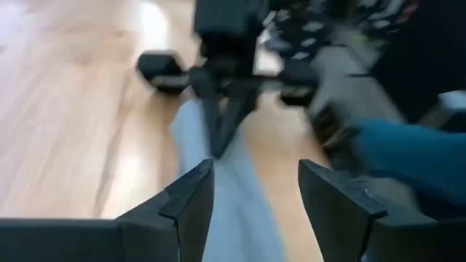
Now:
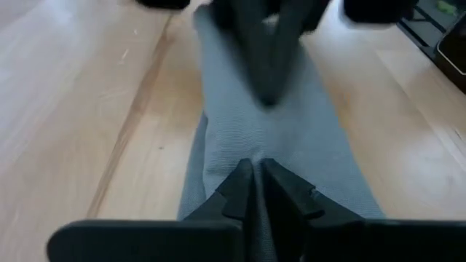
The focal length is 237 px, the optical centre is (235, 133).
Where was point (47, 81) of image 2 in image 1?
[24, 156]
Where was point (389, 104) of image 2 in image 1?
[275, 171]
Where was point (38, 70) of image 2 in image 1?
[13, 145]
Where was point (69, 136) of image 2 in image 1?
[55, 207]
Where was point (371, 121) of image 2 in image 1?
[263, 185]
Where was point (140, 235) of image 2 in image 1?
on the gripper
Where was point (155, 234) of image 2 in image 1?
on the gripper
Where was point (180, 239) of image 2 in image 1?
on the gripper
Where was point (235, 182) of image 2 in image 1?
on the gripper
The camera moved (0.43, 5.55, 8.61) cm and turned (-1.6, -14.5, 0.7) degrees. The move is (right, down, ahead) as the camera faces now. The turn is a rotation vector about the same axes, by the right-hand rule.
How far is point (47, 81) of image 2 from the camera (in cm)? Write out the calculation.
Match in image 1: (24, 156)
Lens distortion: small
Corrected for the turn = (24, 156) rotated by (1.6, 14.5, -0.7) degrees = (114, 148)
Shift in x = 114 − 47 = 67 px
Pixels from centre = 114 − 235 = -121 px
Depth = (focal length × move right − pixels from centre × move ahead) ÷ shift = (237 × 0.43 − (-121) × 8.61) ÷ 67 = (101.91 − (-1041.81)) ÷ 67 = 1143.72 ÷ 67 = 17.1 cm
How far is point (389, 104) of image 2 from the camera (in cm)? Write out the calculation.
Match in image 1: (275, 171)
Lens distortion: small
Corrected for the turn = (275, 171) rotated by (1.6, 14.5, -0.7) degrees = (341, 166)
Shift in y = 166 − 104 = 62 px
Pixels from centre = 166 − 133 = 33 px
Depth = (focal length × move down − pixels from centre × move ahead) ÷ shift = (237 × 5.55 − 33 × 8.61) ÷ 62 = (1315.35 − 284.13) ÷ 62 = 1031.22 ÷ 62 = 16.6 cm
